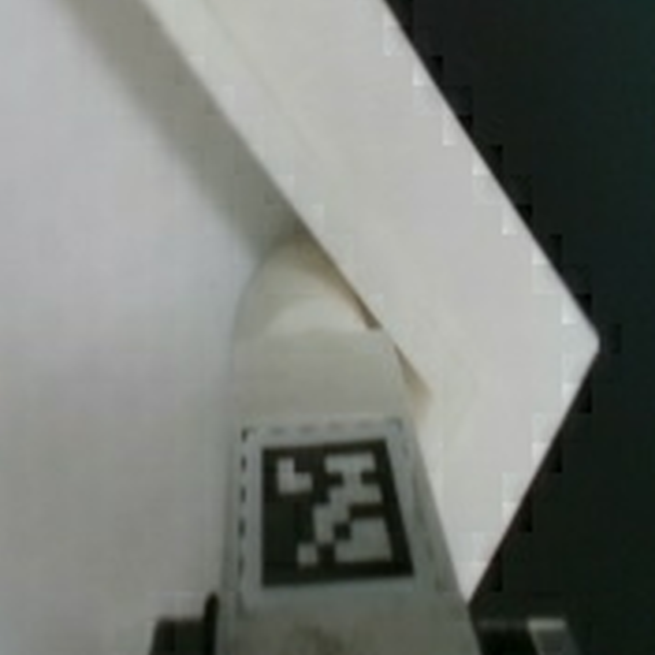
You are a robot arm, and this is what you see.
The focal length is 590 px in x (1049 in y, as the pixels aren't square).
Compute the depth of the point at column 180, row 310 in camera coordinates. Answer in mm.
145mm
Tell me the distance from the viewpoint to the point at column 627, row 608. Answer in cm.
19cm
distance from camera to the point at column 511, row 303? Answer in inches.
5in
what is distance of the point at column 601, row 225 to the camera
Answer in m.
0.16m
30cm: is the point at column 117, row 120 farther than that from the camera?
no
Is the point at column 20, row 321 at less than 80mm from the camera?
no
